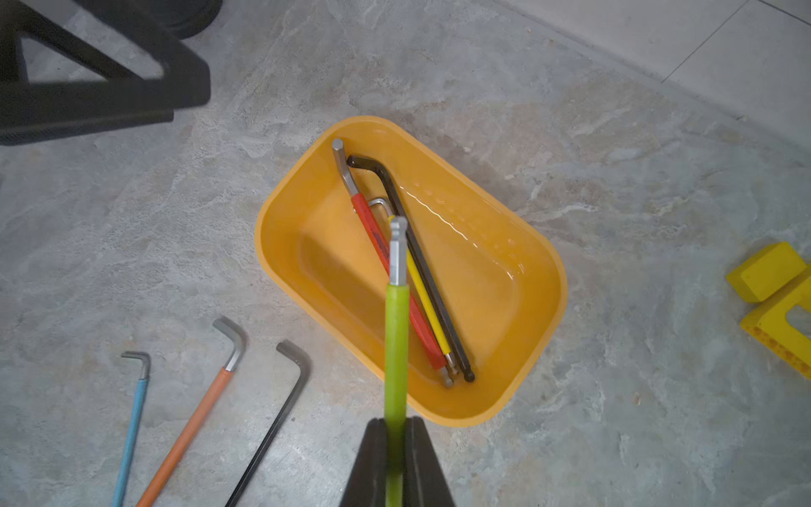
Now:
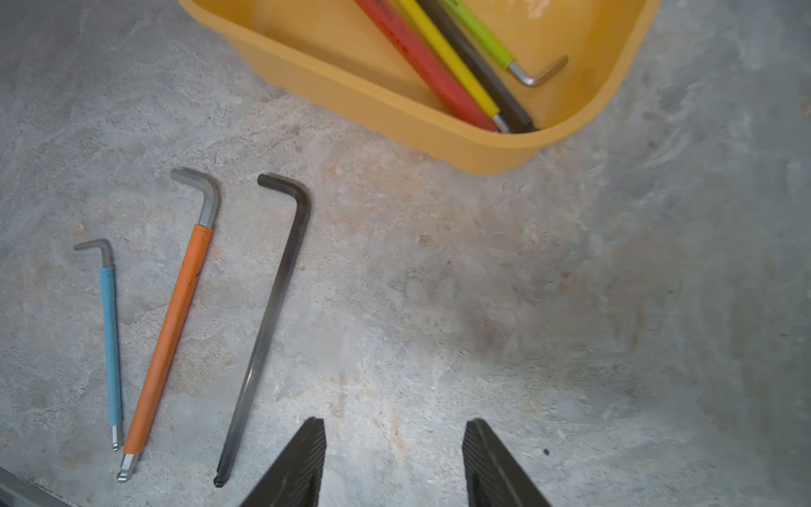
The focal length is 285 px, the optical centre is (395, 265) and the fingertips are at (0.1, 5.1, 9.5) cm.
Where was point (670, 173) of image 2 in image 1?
[551, 420]
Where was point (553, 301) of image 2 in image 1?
[462, 492]
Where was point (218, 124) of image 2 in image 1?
[257, 291]
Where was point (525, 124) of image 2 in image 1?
[469, 376]
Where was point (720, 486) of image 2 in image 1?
out of view
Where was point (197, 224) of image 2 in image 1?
[223, 368]
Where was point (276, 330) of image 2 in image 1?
[262, 463]
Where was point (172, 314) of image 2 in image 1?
[188, 430]
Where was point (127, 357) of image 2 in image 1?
[139, 454]
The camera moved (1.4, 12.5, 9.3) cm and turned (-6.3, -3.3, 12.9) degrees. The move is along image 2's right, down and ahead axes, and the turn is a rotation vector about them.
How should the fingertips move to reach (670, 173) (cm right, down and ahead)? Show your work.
In image 1: (551, 420)
Lens distortion: small, but non-square pixels can throw off triangulation
Depth ≈ 18.2 cm
Right of the camera ≈ 17.7 cm
Down from the camera ≈ -5.5 cm
Offset = (right, down, depth) − fingertips = (17.7, -5.5, 18.2) − (0.1, 5.1, 9.5) = (17.6, -10.6, 8.7) cm
Is that point where the fingertips would close? no
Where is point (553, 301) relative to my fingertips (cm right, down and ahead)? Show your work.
In image 1: (462, 492)
Lens distortion: small, but non-square pixels can throw off triangulation
Depth ≈ 18.5 cm
Right of the camera = (x − centre x) × depth / focal length = (553 − 395) × 18.5 / 285 = 10.3 cm
Down from the camera = (y − centre y) × depth / focal length = (301 − 265) × 18.5 / 285 = 2.3 cm
Offset = (right, down, depth) − fingertips = (10.3, 2.3, 18.5) − (0.1, 5.1, 9.5) = (10.2, -2.8, 9.0) cm
Is that point where the fingertips would close? no
